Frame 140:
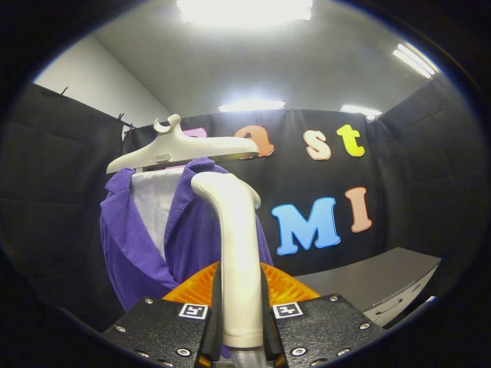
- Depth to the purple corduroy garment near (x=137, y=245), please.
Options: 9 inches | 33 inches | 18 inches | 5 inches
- 9 inches
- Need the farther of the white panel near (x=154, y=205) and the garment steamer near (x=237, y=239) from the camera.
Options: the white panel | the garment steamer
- the white panel
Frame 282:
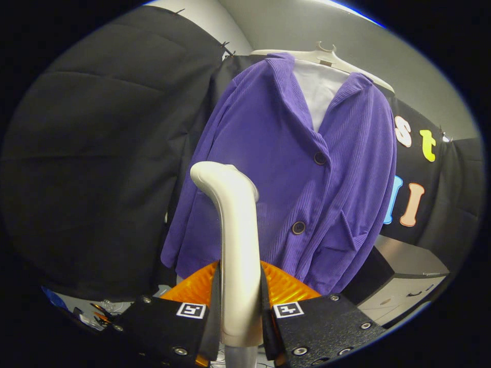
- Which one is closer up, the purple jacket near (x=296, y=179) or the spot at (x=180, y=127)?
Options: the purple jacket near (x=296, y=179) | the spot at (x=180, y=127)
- the purple jacket near (x=296, y=179)
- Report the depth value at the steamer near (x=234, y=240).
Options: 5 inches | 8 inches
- 5 inches
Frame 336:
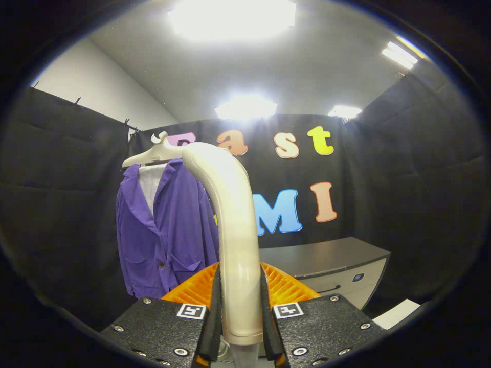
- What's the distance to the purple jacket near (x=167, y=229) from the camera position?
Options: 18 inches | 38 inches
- 18 inches
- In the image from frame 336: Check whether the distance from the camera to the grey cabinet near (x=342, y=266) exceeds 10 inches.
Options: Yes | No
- Yes
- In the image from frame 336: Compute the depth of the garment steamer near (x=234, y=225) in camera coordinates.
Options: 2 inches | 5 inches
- 5 inches
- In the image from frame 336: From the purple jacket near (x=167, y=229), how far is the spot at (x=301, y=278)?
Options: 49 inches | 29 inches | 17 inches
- 17 inches
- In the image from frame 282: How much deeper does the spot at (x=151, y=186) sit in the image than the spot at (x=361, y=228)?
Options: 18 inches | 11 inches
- 18 inches
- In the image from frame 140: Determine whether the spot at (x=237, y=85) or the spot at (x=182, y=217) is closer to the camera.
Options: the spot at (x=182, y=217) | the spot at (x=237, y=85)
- the spot at (x=182, y=217)
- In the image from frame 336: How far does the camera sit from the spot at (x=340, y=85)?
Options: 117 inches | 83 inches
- 83 inches
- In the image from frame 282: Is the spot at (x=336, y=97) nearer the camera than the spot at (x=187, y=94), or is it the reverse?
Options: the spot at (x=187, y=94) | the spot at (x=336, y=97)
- the spot at (x=336, y=97)
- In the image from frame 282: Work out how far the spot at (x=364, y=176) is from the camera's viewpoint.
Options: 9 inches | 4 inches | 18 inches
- 9 inches
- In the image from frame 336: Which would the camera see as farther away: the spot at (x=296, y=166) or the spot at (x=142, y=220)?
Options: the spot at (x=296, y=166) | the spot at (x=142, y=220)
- the spot at (x=296, y=166)
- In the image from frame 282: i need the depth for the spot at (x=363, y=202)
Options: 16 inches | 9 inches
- 9 inches
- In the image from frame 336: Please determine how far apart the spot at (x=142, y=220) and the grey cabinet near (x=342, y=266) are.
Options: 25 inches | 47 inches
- 25 inches
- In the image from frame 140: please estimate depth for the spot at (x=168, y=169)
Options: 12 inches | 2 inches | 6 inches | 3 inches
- 12 inches
